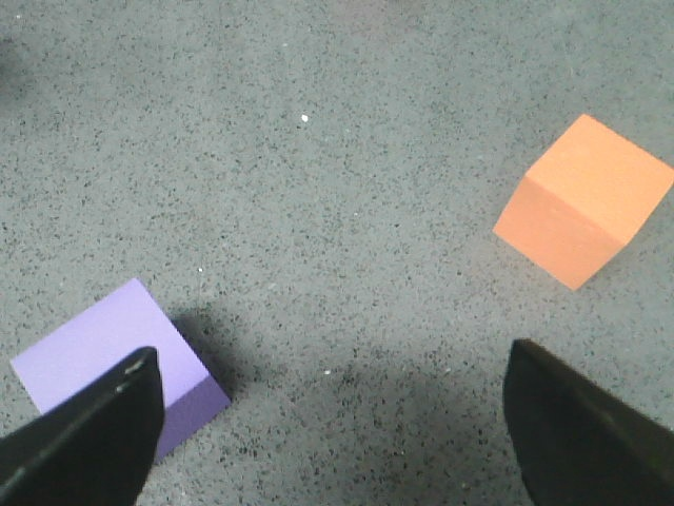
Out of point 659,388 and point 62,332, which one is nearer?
point 62,332

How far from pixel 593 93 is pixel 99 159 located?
35.1cm

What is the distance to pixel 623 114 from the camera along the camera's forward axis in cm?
37.5

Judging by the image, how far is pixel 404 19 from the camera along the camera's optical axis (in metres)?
0.415

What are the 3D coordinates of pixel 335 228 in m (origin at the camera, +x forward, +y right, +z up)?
(0.324, 0.001, 0.008)

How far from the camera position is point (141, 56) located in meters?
0.387

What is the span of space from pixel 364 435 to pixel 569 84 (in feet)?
0.961

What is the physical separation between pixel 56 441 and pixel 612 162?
285 millimetres

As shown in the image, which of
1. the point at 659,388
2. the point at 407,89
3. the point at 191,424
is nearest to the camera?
the point at 191,424

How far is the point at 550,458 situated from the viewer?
0.318 ft

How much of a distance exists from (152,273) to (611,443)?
0.893 ft

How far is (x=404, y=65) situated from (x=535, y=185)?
16.5 cm

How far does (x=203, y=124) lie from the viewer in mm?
359

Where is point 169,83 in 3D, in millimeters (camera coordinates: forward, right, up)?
(375, -118, 113)

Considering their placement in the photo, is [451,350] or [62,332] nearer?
[62,332]

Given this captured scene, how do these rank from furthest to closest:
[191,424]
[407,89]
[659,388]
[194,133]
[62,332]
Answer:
[407,89] → [194,133] → [659,388] → [191,424] → [62,332]

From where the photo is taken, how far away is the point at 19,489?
6.6 centimetres

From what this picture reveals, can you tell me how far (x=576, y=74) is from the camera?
1.287ft

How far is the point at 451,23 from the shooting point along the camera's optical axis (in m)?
0.414

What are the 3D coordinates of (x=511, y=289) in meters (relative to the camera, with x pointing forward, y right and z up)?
(0.308, 0.105, -0.029)

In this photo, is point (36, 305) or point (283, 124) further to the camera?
point (283, 124)

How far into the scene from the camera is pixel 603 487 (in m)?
0.080

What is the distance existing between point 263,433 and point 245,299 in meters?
0.074
